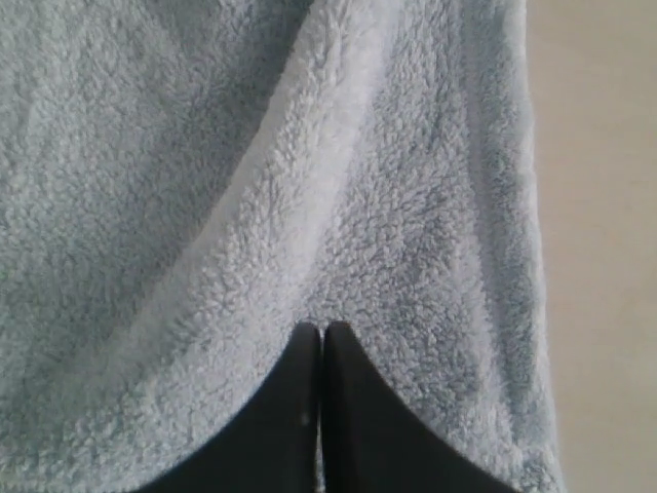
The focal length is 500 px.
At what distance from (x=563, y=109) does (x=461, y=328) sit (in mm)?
82

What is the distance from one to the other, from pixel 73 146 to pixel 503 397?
0.159m

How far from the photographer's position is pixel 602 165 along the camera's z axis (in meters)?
0.173

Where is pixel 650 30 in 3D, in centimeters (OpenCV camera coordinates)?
(11.2, -6.8, 17.7)

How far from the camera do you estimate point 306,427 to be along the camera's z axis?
0.243 feet

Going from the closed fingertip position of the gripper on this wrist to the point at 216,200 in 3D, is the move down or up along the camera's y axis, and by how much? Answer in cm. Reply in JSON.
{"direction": "up", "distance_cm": 4.0}

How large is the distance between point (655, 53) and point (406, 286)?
11.9 cm

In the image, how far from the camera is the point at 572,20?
0.575ft

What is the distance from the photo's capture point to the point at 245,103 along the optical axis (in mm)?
163

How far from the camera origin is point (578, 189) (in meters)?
0.172

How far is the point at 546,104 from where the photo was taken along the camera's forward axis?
173 mm

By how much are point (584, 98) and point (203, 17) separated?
12.9cm

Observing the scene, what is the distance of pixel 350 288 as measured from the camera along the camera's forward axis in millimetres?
161

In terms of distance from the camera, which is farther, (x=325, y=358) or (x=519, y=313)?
(x=519, y=313)

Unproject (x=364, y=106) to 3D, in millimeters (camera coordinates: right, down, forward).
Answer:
(12, -39, 164)

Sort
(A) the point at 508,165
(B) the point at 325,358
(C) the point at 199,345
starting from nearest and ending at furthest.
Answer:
(B) the point at 325,358 < (C) the point at 199,345 < (A) the point at 508,165

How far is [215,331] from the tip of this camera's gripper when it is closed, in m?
0.045

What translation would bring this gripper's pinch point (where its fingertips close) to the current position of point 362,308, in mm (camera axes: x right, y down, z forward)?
(12, -6, 41)

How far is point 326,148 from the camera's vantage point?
6.41 inches

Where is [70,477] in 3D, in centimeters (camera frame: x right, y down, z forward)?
(-7.6, 7.4, 15.1)

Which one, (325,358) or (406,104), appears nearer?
(325,358)

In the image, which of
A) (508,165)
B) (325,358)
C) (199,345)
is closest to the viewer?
(325,358)

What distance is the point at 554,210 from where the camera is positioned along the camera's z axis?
171 mm

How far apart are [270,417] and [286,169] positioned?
9.6 centimetres

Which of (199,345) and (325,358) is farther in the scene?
(199,345)

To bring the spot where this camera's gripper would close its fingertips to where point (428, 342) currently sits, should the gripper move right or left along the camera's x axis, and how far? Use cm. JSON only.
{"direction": "right", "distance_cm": 3.4}

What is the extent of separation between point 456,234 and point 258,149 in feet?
0.231
